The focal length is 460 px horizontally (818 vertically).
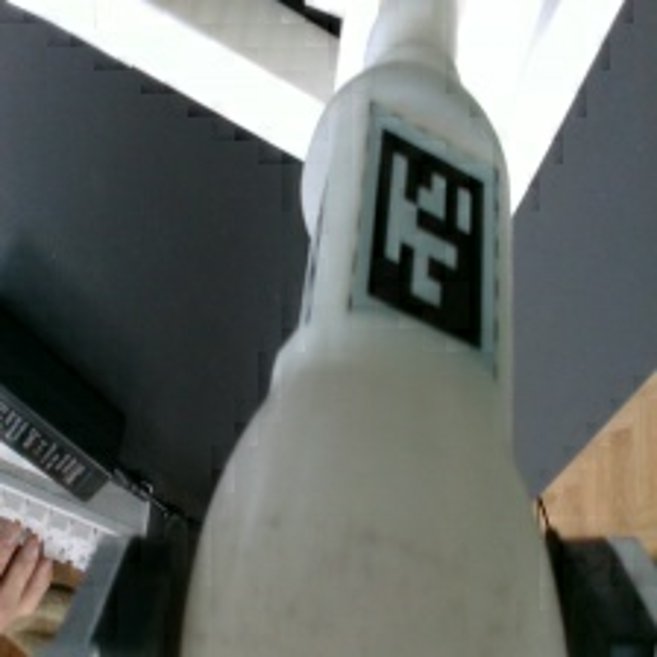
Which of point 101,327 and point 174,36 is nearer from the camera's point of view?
point 174,36

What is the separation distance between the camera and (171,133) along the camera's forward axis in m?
0.25

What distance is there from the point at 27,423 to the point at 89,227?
0.374 ft

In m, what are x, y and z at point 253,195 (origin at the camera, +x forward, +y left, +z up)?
(0.262, 0.045, 0.041)

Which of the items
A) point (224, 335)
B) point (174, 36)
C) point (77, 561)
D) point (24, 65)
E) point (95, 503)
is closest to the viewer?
point (174, 36)

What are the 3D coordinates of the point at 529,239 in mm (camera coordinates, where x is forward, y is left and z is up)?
(261, -110, 27)

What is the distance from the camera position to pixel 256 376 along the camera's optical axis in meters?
0.34

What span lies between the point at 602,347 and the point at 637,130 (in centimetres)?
9.8

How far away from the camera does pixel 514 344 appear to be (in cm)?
30.3

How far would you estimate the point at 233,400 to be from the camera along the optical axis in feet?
1.18

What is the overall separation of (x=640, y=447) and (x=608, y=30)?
1640mm

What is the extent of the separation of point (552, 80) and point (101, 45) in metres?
0.18

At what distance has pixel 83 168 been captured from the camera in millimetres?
264

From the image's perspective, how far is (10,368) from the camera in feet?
1.06

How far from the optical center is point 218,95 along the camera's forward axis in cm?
19.7

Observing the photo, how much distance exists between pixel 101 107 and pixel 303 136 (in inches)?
4.62

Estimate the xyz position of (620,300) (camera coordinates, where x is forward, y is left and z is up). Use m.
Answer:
(0.276, -0.170, 0.008)

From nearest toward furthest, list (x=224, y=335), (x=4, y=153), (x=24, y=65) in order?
(x=24, y=65) < (x=4, y=153) < (x=224, y=335)

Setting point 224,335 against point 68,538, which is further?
point 68,538

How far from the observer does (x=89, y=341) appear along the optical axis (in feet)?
1.11

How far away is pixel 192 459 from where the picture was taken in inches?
16.01

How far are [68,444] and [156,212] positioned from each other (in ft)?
0.48

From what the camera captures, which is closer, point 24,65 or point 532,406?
point 24,65
